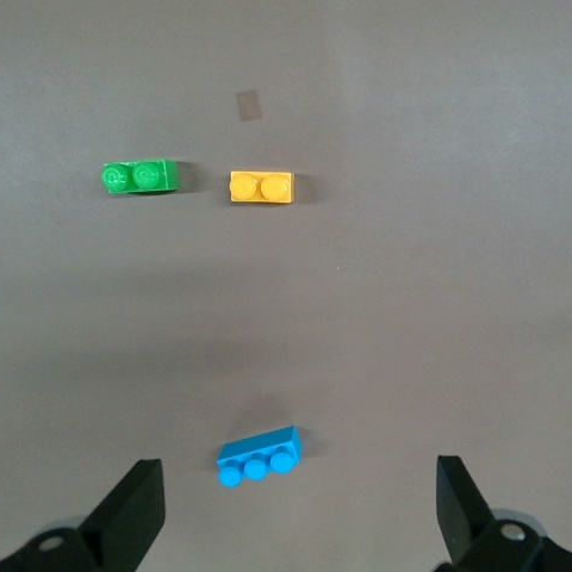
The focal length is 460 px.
object width the yellow block at pixel <249, 185> (cm) ... 3.0
object width the green plastic brick at pixel <149, 175> (cm) ... 3.0
real-world larger the blue brick at pixel <249, 458>/the yellow block at pixel <249, 185> ... blue brick
